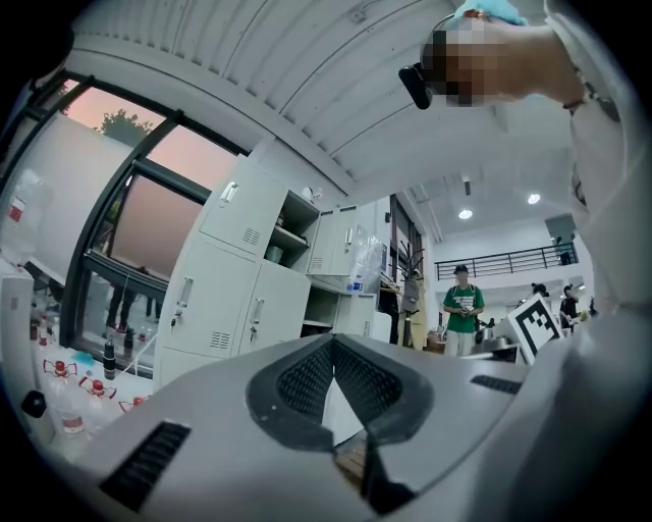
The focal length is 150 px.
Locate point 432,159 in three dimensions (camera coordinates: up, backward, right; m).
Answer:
(1.065, -1.265, 1.104)

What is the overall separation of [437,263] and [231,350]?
6819 mm

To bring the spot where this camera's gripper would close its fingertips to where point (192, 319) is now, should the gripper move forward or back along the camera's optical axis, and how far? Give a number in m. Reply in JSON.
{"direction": "forward", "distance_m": 0.317}

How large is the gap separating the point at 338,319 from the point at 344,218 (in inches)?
23.76

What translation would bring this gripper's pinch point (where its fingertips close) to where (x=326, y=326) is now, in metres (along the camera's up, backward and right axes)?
(-0.363, -0.809, -0.015)

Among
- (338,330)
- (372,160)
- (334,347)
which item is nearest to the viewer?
(334,347)

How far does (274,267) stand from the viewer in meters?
0.69

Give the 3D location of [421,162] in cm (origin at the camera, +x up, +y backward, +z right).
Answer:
(106.4, -135.6, 101.7)

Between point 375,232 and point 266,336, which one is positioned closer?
point 266,336

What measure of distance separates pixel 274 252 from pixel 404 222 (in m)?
5.06

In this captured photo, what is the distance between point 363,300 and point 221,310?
699 mm

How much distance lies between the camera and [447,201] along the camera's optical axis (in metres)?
4.07

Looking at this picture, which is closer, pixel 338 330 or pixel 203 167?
pixel 338 330

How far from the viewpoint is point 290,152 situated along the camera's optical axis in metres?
1.40

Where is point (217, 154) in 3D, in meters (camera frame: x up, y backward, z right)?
(1.041, -1.141, -1.079)

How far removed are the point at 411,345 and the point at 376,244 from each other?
3.218 feet

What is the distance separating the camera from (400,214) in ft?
15.06

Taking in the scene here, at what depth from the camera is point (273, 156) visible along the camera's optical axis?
1252mm

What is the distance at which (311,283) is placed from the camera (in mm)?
834

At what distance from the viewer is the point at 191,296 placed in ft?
1.44

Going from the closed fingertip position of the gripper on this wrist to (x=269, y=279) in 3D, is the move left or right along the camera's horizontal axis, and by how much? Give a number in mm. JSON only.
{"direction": "left", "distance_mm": 269}

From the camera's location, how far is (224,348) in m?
0.48

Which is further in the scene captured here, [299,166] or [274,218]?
[299,166]

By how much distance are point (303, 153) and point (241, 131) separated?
66.2cm

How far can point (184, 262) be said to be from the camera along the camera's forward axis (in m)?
0.44

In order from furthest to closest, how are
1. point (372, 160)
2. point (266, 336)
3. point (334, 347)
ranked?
point (372, 160) > point (266, 336) > point (334, 347)

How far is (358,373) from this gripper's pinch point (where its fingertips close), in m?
0.04
